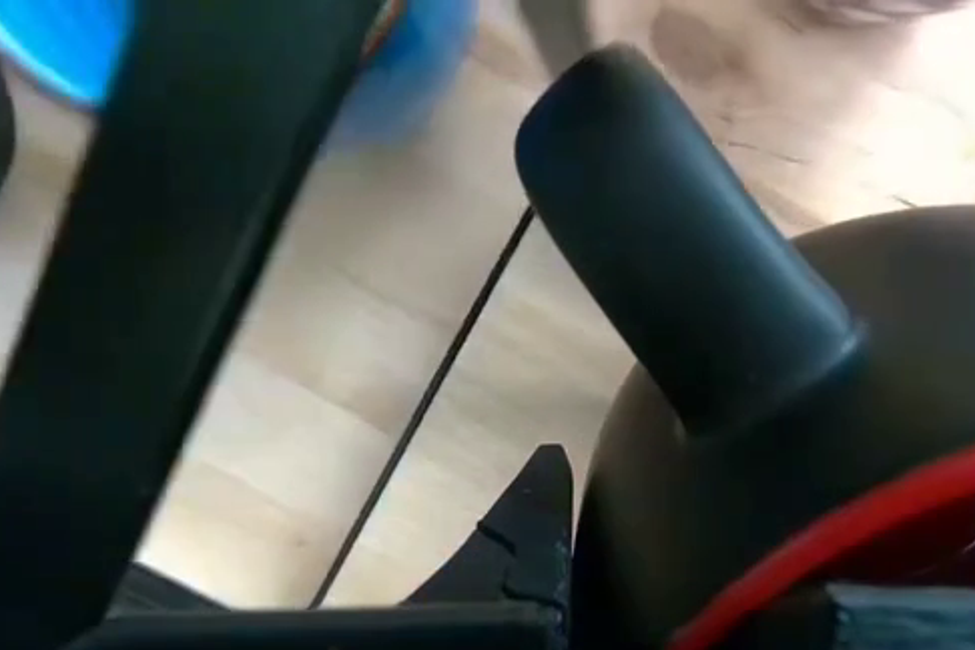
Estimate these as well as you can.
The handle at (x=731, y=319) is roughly 20mm across.
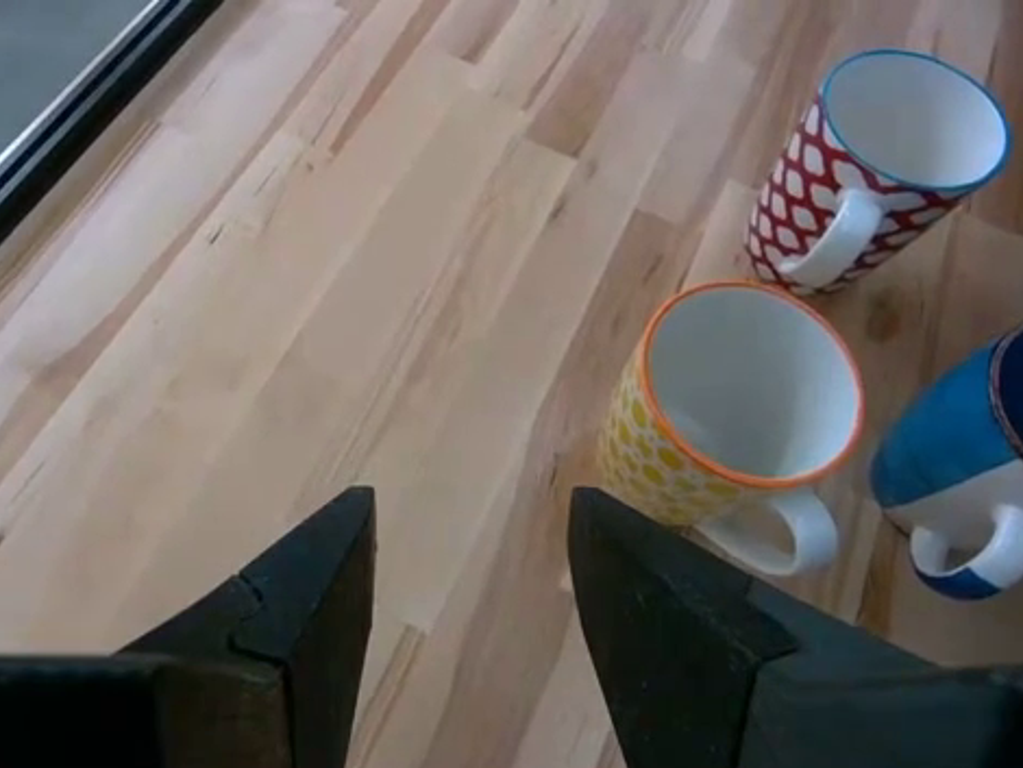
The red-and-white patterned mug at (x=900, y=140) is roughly 78mm across.
